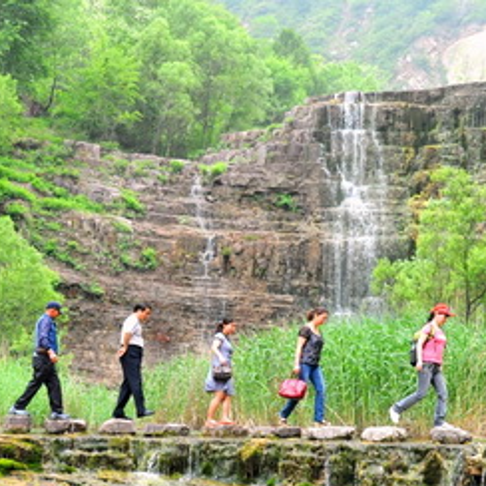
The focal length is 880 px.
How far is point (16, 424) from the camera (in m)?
11.17
